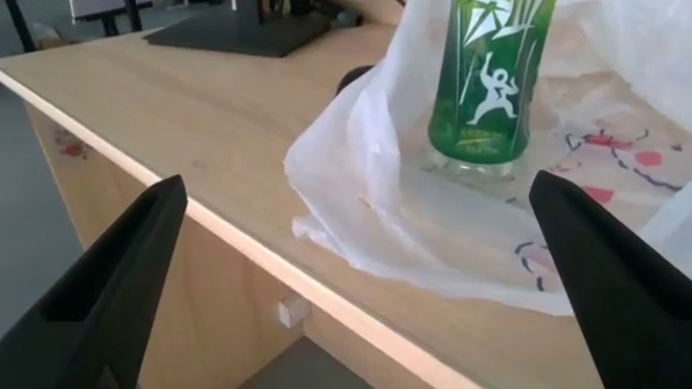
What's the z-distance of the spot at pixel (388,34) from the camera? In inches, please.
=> 25.7in
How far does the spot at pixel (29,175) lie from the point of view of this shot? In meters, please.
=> 2.022m
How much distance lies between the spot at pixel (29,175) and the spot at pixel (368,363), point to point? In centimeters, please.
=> 184.4cm
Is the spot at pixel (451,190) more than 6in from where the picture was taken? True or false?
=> true
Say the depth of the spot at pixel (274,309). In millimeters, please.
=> 1187mm
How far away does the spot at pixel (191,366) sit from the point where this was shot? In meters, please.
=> 1.041m
